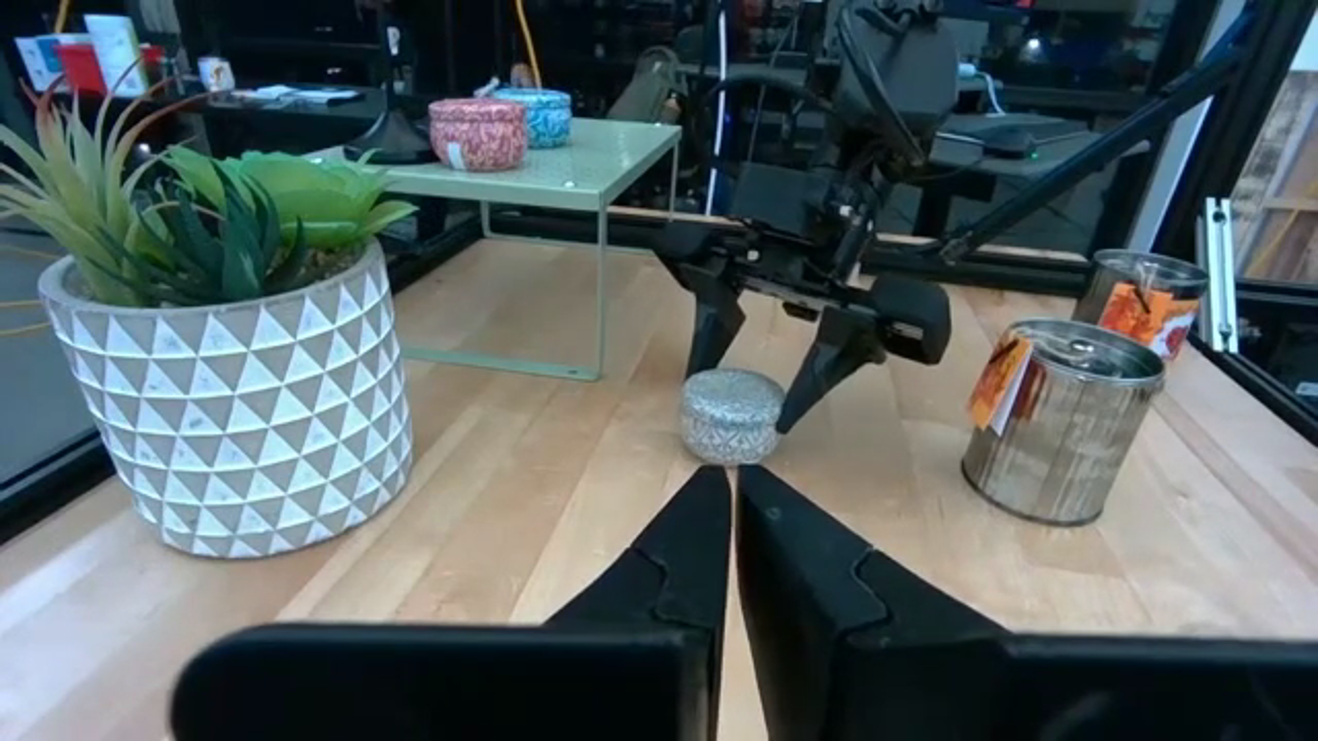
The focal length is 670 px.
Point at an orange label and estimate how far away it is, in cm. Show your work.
Location: (1146, 315)
Opposite edges: (1111, 297), (1186, 332)
Apparent size = √((1186 − 1111)² + (332 − 297)²) = 83 px
True size ≈ 5.9 cm
Distance = focal length × true size ÷ apparent size = 670 × 5.9 ÷ 83 = 47.6 cm
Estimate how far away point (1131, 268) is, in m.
0.477
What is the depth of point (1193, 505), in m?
0.373
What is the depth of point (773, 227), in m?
0.371
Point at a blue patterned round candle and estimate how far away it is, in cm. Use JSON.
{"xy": [546, 103], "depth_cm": 51.2}
